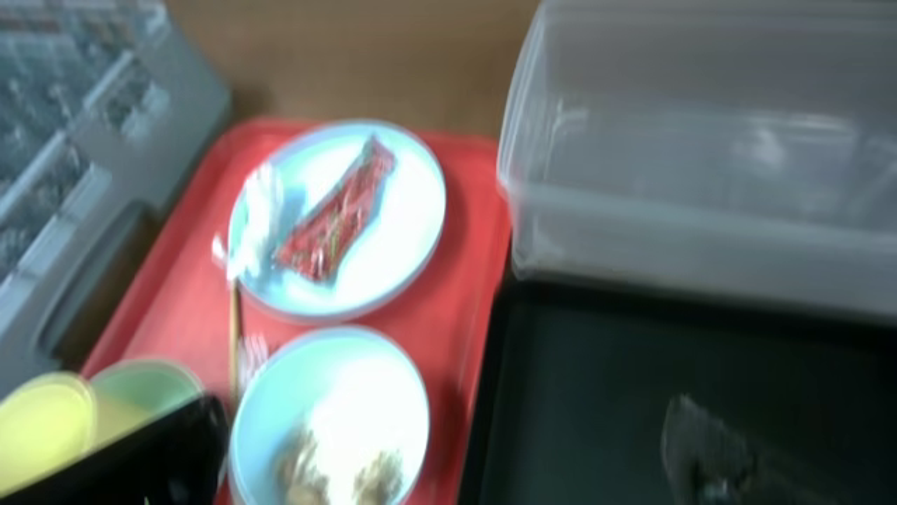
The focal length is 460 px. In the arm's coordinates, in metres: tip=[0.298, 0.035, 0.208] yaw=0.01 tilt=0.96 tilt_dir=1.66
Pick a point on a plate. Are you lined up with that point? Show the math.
Plate: at (387, 257)
Where the gripper would land, going straight down: (485, 483)
Offset right in the picture ≈ -0.071 m
Offset up in the picture ≈ 0.163 m
Picture right, in the arm's axes = (cos(yaw), sin(yaw)) = (cos(0.01), sin(0.01)) = (1.000, 0.010)
Picture up, in the arm's axes = (-sin(yaw), cos(yaw)) = (-0.010, 1.000)
Move = offset right * picture right + offset up * picture up = -0.071 * (1.000, 0.010) + 0.163 * (-0.010, 1.000) = (-0.073, 0.162) m
New position = tip + move = (0.298, 0.035) + (-0.073, 0.162) = (0.225, 0.197) m
Length of the move = sqrt((-0.073)^2 + 0.162^2) = 0.178 m
Lined up (within 0.02 m)? 0.178 >= 0.02, so no
